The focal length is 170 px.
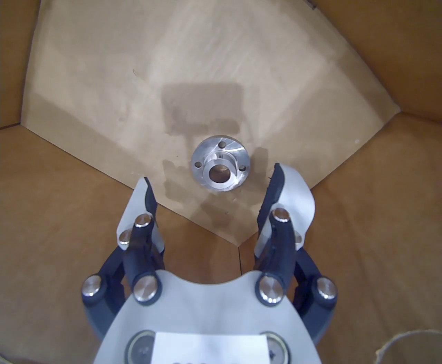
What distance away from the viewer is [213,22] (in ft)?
0.359

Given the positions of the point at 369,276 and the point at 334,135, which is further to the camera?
the point at 334,135

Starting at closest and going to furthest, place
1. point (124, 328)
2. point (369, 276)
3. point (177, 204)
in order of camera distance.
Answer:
point (124, 328) < point (369, 276) < point (177, 204)

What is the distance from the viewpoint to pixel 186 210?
7.72 inches

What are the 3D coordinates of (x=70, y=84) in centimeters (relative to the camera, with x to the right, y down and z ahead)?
(-12.4, -7.9, 13.5)

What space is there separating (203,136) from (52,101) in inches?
5.58

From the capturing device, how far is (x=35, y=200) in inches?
4.77

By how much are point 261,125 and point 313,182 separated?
0.279 ft

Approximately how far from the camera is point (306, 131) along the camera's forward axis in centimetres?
14.3

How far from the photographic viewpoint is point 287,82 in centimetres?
12.5

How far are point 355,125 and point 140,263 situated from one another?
0.189 meters

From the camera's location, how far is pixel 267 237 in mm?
82

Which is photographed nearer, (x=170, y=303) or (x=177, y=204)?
(x=170, y=303)

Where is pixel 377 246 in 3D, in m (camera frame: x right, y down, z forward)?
(0.108, 0.047, 0.099)

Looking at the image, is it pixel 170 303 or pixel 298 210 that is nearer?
pixel 170 303

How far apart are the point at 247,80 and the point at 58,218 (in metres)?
0.183

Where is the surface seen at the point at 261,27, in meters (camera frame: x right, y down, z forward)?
(0.033, -0.104, 0.109)

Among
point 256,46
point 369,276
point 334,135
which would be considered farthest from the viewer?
point 334,135

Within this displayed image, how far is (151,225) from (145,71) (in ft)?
0.391

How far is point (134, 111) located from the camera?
143mm

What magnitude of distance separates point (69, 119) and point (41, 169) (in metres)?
0.052

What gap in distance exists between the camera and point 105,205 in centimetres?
15.5

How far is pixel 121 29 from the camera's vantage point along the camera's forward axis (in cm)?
11.4
